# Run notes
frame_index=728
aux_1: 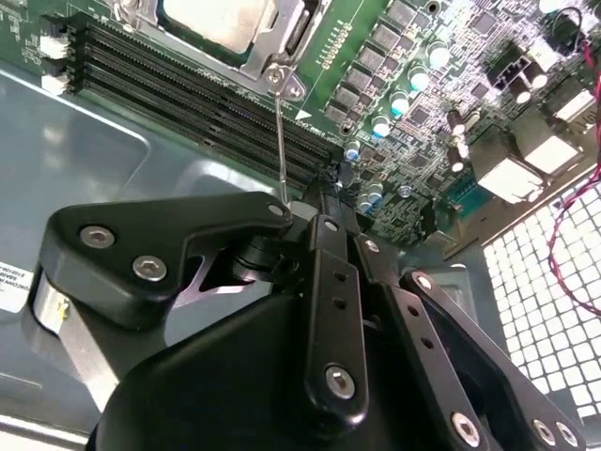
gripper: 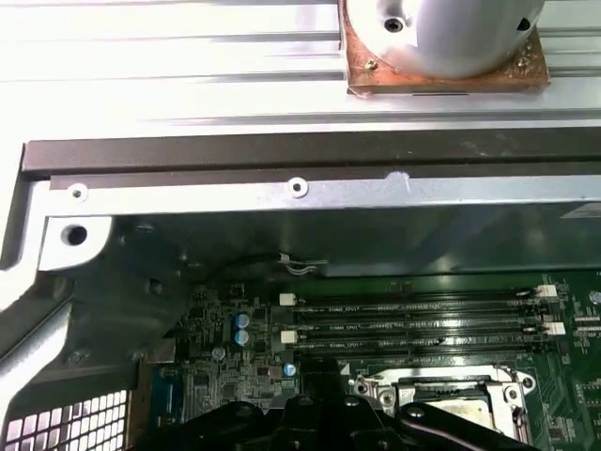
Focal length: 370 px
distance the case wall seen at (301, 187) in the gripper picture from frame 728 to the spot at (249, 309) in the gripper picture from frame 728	15.3 cm.
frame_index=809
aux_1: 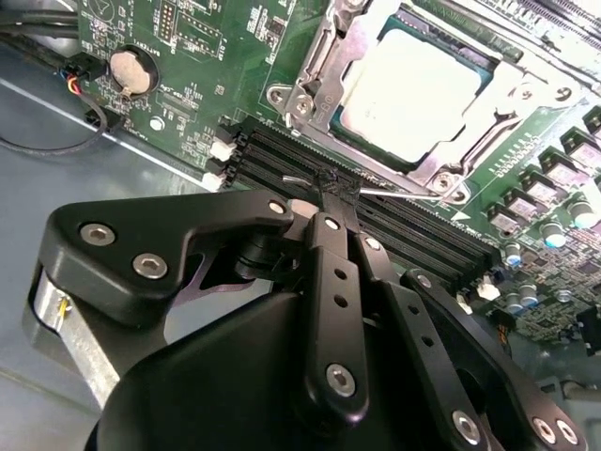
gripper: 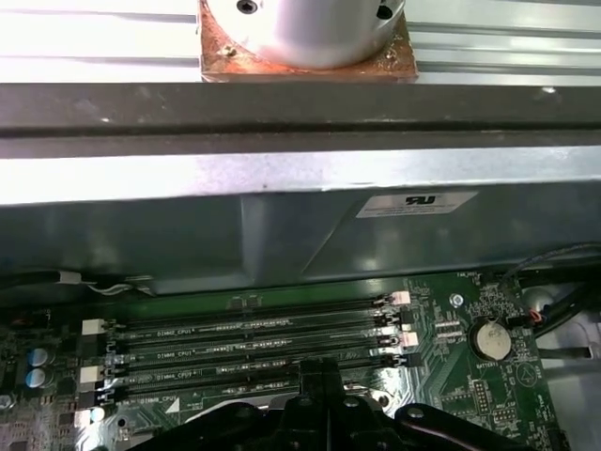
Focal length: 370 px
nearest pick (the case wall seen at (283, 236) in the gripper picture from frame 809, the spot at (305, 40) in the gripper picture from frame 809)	The case wall seen at (283, 236) in the gripper picture from frame 809.
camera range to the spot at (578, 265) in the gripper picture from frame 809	23.9 cm.
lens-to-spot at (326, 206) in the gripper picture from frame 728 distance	8.3 cm.
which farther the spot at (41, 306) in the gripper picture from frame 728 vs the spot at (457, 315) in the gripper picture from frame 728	The spot at (457, 315) in the gripper picture from frame 728.
